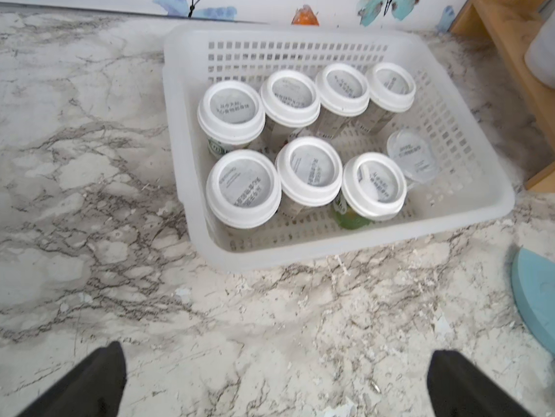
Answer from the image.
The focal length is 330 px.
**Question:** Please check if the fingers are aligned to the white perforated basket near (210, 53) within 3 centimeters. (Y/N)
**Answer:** N

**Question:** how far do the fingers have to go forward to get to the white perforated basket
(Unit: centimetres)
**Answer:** 34.1 centimeters

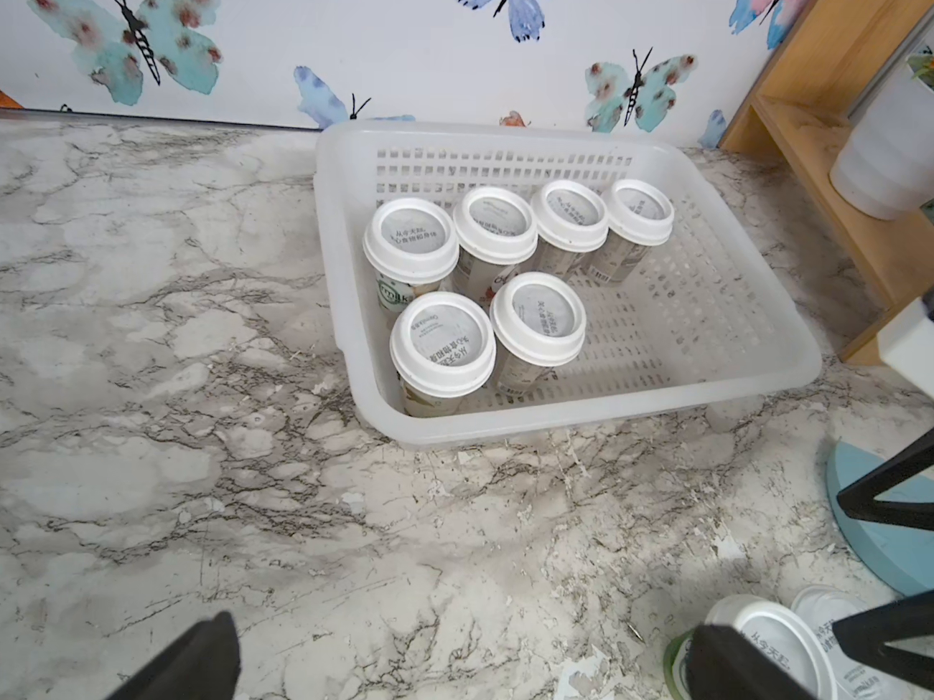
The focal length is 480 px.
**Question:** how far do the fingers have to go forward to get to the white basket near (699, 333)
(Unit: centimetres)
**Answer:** 32.3 centimeters

